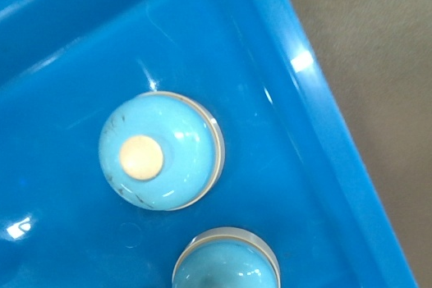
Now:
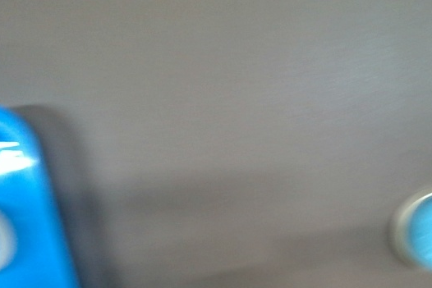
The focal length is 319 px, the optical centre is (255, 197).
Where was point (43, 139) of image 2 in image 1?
out of view
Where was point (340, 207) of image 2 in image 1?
out of view
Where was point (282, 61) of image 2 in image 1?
out of view
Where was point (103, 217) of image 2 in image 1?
[335, 60]
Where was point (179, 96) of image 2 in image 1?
out of view
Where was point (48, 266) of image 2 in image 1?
[271, 158]
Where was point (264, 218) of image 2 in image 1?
out of view
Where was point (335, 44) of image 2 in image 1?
out of view
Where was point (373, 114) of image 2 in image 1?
out of view
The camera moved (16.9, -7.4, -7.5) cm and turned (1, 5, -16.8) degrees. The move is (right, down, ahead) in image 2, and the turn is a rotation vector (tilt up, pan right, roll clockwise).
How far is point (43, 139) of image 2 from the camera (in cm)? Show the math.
Match in image 1: out of view, so can't triangulate
Depth by eye: about 24.2 cm
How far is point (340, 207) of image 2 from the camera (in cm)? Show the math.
Match in image 1: out of view, so can't triangulate
Depth by eye: about 24.9 cm
